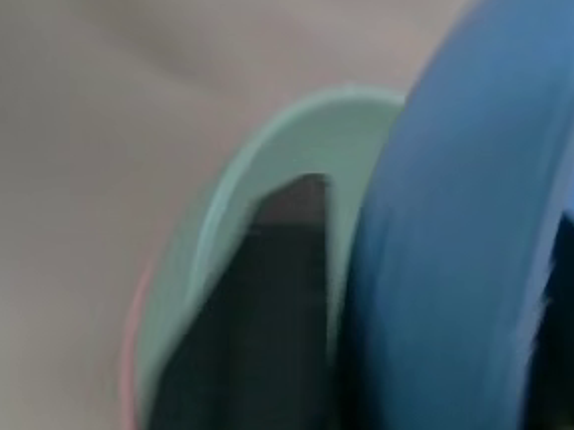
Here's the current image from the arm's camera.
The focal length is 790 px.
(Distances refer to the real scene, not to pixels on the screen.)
Straight-line distance, the spot at pixel x=409, y=385 to the spot at pixel x=160, y=62: 23.4 centimeters.
Measured from the camera, the spot at pixel x=168, y=50 is 28.6 centimeters away.
A straight line from the spot at pixel x=184, y=353 to the spot at pixel x=168, y=50 would be 23.6 centimeters long.
The spot at pixel x=214, y=20 has a depth from the camera of 29.9 centimeters.
The range from the camera to the spot at pixel x=160, y=62 is 28.2 centimeters.
